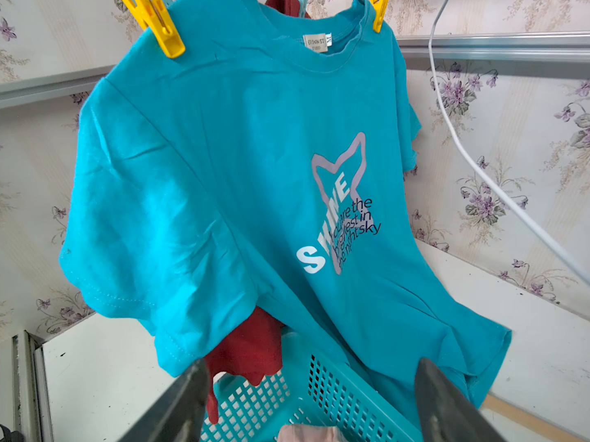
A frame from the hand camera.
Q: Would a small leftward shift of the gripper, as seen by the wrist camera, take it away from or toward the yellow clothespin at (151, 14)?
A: Toward
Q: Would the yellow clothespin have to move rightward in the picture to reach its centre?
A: Yes
